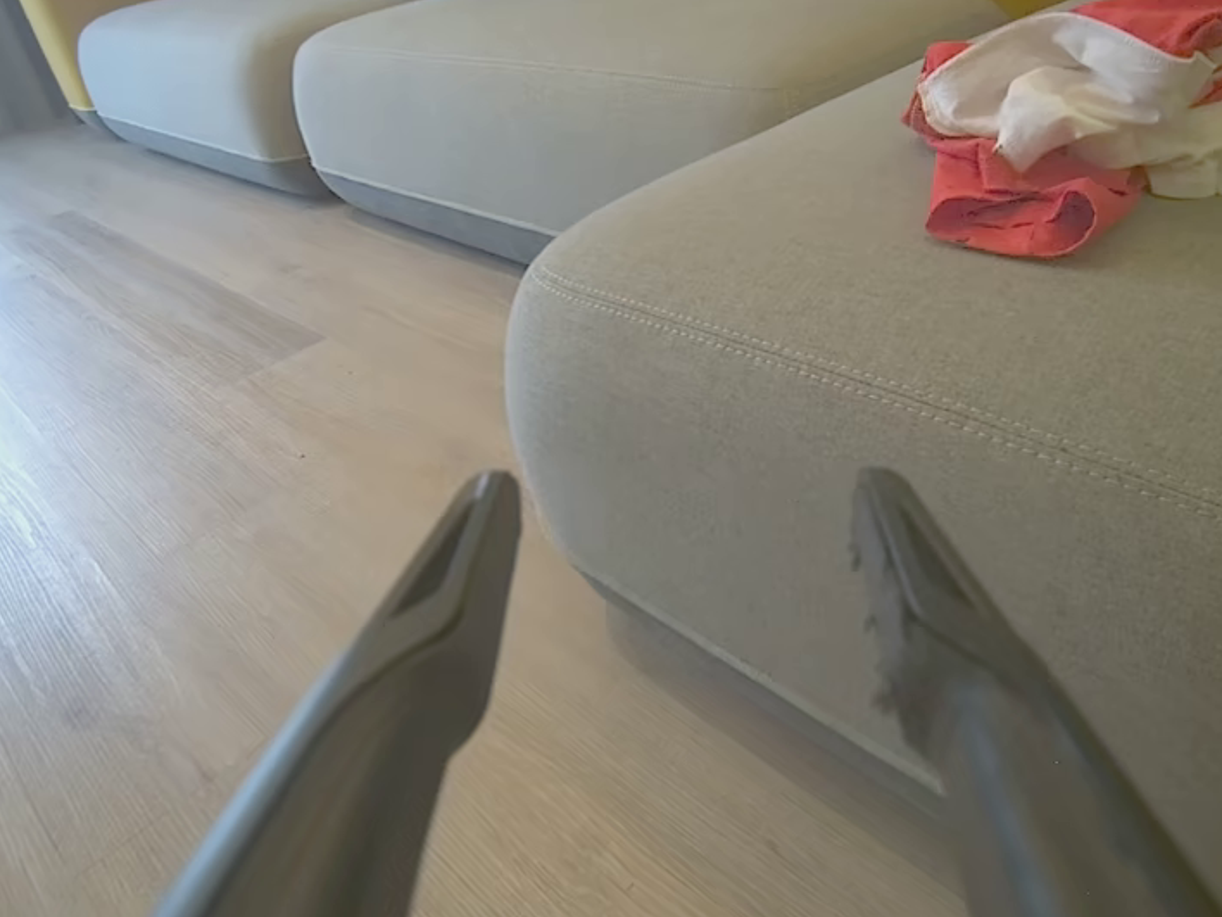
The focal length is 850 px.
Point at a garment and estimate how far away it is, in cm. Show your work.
Pixel: (1110, 97)
Edge pixels: (1069, 10), (1126, 211)
Size in pixels = √((1126 − 1069)² + (211 − 10)²) = 209 px
Real size ≈ 10.4 cm
Distance from the camera = focal length × real size / size in pixels = 850 × 10.4 / 209 = 42.3 cm
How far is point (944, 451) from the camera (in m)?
0.37
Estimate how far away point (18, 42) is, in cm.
263.5
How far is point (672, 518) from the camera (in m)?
0.52
